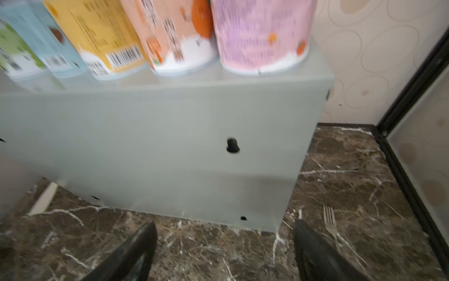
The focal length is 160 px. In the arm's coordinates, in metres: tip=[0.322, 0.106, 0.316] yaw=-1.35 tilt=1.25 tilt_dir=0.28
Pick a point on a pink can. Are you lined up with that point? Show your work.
Pink can: pixel (262, 36)
Spot straight below the gripper: below the picture
Error right in the picture: about 0.036 m
Error up in the picture: about 0.080 m
Picture right, in the arm's axes = (cos(yaw), sin(yaw)) = (cos(-1.35), sin(-1.35)) = (0.219, -0.976)
Picture up, in the arm's axes = (-sin(yaw), cos(yaw)) = (0.976, 0.219)
Move = error right * picture right + error up * picture up = 0.036 * (0.219, -0.976) + 0.080 * (0.976, 0.219) = (0.086, -0.018) m
Goal = tip + move = (0.322, 0.106) + (0.086, -0.018) = (0.408, 0.088) m
Distance to move = sqrt(0.086^2 + (-0.018)^2) = 0.088 m
Lined up (within 0.02 m)? 0.088 >= 0.02, so no
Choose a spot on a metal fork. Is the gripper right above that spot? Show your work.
Metal fork: pixel (330, 224)
Spot straight below the gripper: below the picture
Error right in the picture: about 0.195 m
Error up in the picture: about 0.086 m
Picture right, in the arm's axes = (cos(yaw), sin(yaw)) = (cos(-1.35), sin(-1.35)) = (0.219, -0.976)
Picture up, in the arm's axes = (-sin(yaw), cos(yaw)) = (0.976, 0.219)
Move = error right * picture right + error up * picture up = 0.195 * (0.219, -0.976) + 0.086 * (0.976, 0.219) = (0.127, -0.171) m
Goal = tip + move = (0.322, 0.106) + (0.127, -0.171) = (0.449, -0.065) m
Distance to move = sqrt(0.127^2 + (-0.171)^2) = 0.213 m
Lined up (within 0.02 m)? 0.213 >= 0.02, so no
